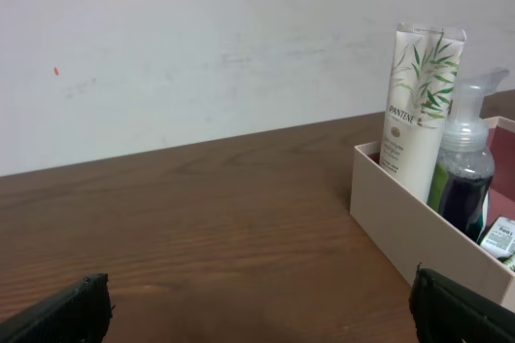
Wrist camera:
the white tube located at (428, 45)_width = 1.9 inches
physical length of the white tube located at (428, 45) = 4.9 inches
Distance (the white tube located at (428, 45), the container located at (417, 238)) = 6.0 inches
